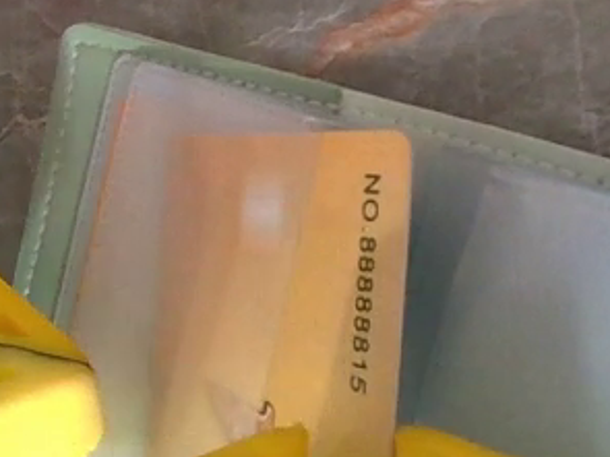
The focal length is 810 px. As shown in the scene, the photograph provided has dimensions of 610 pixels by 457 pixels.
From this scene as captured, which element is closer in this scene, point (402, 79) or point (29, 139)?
point (402, 79)

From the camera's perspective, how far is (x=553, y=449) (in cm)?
10.1

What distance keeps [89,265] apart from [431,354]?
2.69 inches

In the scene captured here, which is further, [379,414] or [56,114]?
[56,114]

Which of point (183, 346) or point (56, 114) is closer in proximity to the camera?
point (183, 346)

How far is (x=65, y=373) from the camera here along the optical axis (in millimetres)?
113

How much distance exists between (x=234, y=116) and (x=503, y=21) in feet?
0.148

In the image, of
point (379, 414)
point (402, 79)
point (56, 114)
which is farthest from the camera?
point (56, 114)

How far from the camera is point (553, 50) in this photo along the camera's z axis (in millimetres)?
100

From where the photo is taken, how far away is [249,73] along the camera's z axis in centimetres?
13.0

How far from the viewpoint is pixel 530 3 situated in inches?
3.99

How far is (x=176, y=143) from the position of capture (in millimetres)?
132

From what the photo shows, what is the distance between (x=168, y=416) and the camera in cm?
12.8

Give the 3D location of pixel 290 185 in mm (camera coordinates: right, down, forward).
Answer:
(-2, -6, 107)

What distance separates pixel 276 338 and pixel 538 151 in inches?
1.64

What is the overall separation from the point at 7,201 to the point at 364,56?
8.9cm

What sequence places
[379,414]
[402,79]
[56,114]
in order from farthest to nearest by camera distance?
[56,114] → [402,79] → [379,414]

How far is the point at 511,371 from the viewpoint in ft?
0.340

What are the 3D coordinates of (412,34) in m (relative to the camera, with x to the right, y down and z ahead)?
(0.015, -0.027, 0.112)

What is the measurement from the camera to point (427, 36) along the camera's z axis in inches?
4.35

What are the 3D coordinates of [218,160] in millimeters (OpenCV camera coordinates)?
(-13, -10, 122)

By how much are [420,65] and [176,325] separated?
54mm

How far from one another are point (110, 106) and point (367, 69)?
0.054 m
